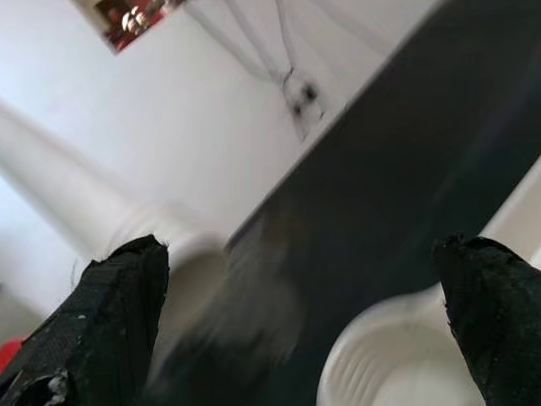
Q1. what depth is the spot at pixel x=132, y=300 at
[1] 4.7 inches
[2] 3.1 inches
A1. [2] 3.1 inches

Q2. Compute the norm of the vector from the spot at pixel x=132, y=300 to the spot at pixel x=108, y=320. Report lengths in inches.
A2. 0.4 inches

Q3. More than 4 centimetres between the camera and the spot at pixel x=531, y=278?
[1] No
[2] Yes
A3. [2] Yes

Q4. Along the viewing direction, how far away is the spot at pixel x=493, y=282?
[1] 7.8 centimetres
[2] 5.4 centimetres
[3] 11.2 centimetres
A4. [1] 7.8 centimetres

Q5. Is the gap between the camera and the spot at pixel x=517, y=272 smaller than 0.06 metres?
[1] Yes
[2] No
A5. [2] No

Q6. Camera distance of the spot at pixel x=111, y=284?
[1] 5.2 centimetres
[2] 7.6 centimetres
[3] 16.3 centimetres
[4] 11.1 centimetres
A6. [2] 7.6 centimetres

